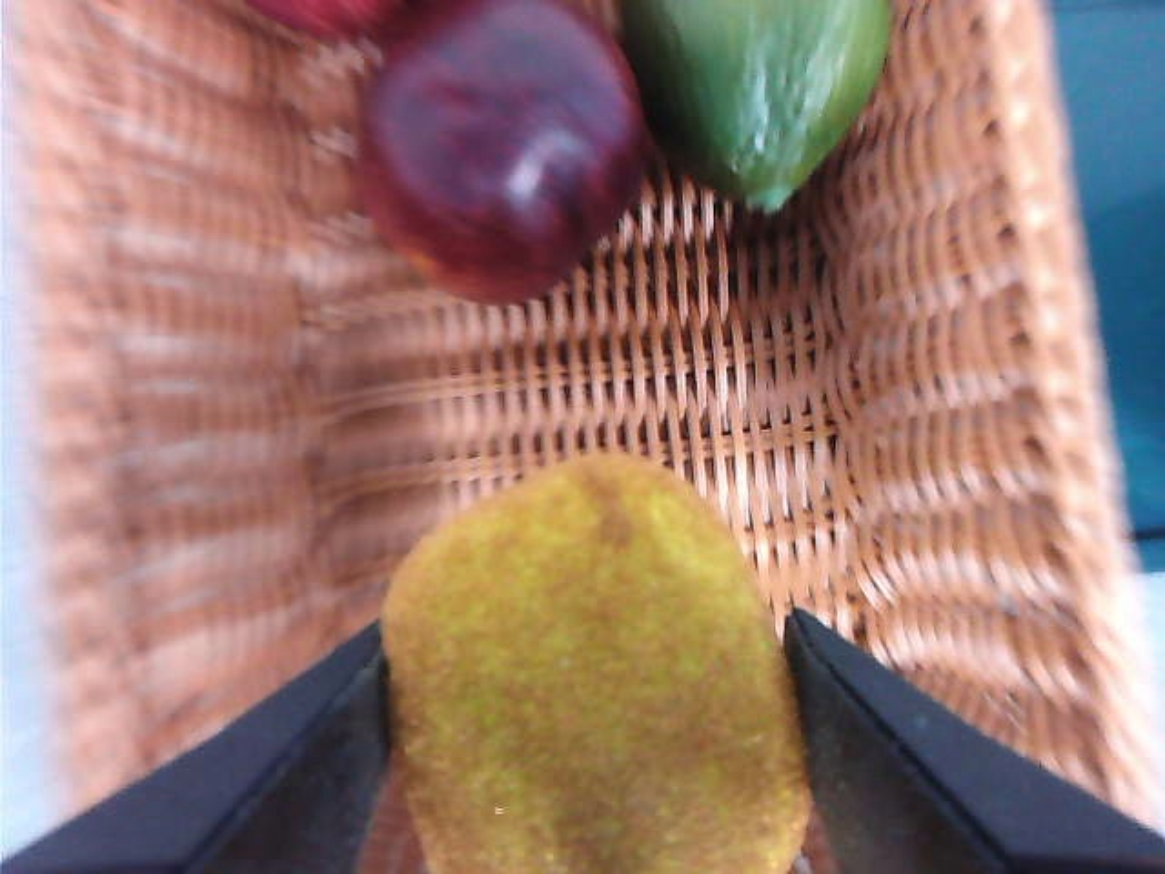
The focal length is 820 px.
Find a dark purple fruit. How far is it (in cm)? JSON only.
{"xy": [503, 146], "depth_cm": 15.7}
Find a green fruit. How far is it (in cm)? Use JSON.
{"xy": [756, 81], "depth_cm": 17.0}
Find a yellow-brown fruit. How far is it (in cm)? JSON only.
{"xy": [594, 674], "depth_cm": 10.1}
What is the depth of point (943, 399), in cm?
17.9
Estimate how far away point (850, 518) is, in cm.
20.9
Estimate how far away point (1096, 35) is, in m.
0.230
